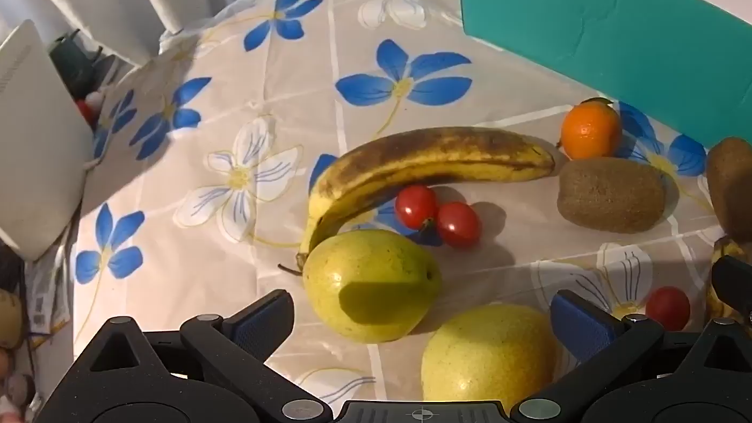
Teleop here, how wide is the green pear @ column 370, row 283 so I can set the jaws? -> Roughly 6.2 centimetres.
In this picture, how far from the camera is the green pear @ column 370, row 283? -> It's about 17.6 centimetres away.
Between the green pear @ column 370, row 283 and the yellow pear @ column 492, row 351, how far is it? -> Close to 6.2 centimetres.
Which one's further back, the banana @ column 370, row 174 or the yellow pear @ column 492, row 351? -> The banana is further.
